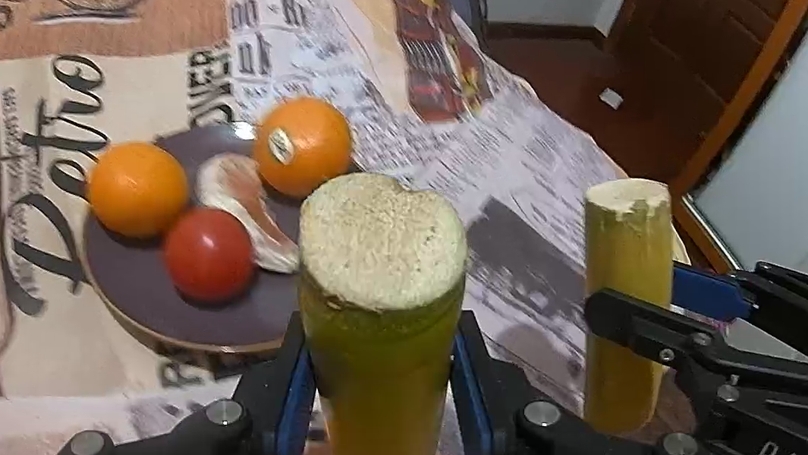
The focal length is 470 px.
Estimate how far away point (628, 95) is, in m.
1.806
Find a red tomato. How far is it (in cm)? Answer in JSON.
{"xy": [209, 252], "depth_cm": 21.9}
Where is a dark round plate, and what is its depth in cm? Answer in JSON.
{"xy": [129, 276], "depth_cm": 23.5}
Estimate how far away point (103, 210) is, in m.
0.233
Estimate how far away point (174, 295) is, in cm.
24.0
